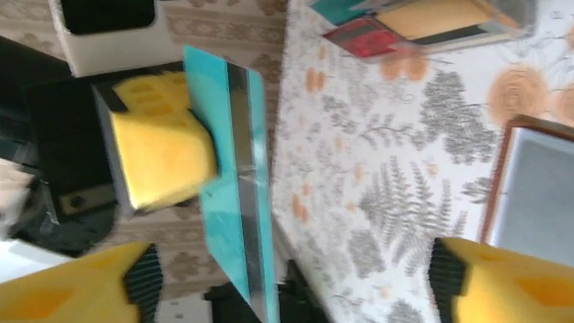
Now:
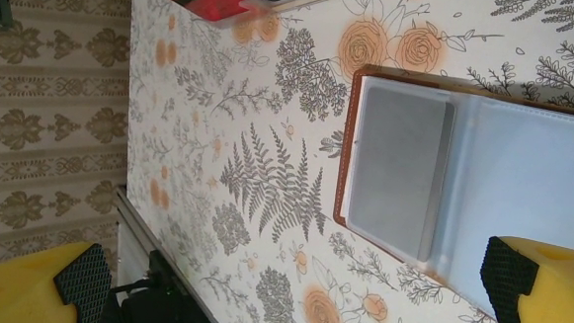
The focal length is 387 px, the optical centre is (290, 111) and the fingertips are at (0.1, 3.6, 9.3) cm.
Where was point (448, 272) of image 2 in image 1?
out of view
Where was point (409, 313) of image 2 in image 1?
out of view
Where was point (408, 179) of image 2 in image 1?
[562, 238]
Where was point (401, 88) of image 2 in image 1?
[560, 146]
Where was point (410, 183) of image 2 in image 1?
[565, 243]
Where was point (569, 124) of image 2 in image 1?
out of view
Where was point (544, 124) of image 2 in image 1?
out of view
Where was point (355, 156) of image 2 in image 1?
[503, 207]
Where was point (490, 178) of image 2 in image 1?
out of view
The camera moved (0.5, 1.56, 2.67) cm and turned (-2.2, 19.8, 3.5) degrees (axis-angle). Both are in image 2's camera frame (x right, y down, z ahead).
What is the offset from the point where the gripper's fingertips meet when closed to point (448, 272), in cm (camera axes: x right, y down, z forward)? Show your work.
Match in image 1: out of view, so can't triangulate
Depth ≈ 19.1 cm
Right of the camera = (x - centre x) · depth / focal length = (448 - 290) · 19.1 / 387 = 7.8 cm
Down from the camera = (y - centre y) · depth / focal length = (272 - 111) · 19.1 / 387 = 7.9 cm
From the fingertips = (right, down, depth) - fingertips = (7.8, 7.9, 19.1) - (0.1, 3.6, 9.3) = (7.7, 4.3, 9.8) cm
Would closing now pinch that exact spot? no
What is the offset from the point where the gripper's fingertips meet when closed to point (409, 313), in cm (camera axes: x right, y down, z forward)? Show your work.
Match in image 1: out of view, so can't triangulate
Depth ≈ 22.2 cm
Right of the camera = (x - centre x) · depth / focal length = (409 - 290) · 22.2 / 387 = 6.8 cm
Down from the camera = (y - centre y) · depth / focal length = (313 - 111) · 22.2 / 387 = 11.6 cm
From the fingertips = (right, down, depth) - fingertips = (6.8, 11.6, 22.2) - (0.1, 3.6, 9.3) = (6.7, 8.0, 12.9) cm
Would closing now pinch that exact spot? no
